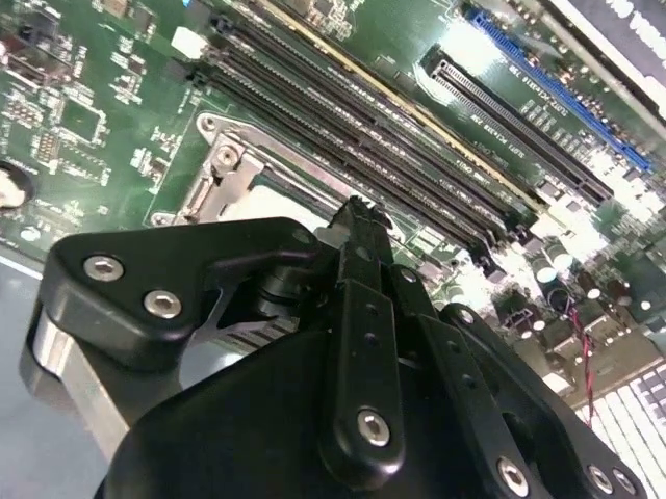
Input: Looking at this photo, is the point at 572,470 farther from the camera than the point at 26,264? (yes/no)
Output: no
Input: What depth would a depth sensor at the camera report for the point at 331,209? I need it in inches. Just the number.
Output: 7
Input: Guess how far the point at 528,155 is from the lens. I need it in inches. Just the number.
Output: 6
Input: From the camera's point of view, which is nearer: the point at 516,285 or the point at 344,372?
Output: point at 344,372
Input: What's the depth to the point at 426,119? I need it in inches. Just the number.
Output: 6
